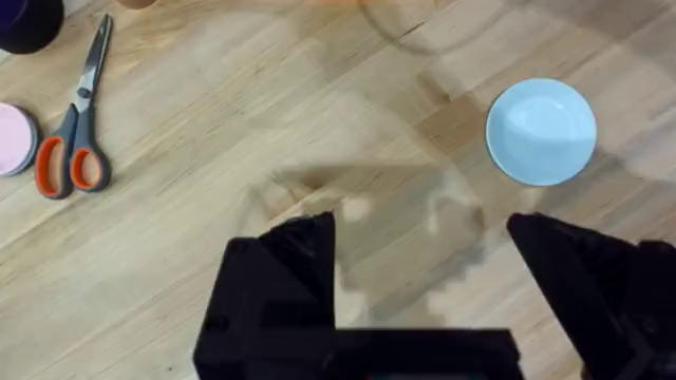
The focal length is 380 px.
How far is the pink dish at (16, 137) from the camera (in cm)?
41.5
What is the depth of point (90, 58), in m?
0.425
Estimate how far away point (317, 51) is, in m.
0.425
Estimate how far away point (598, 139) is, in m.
0.413
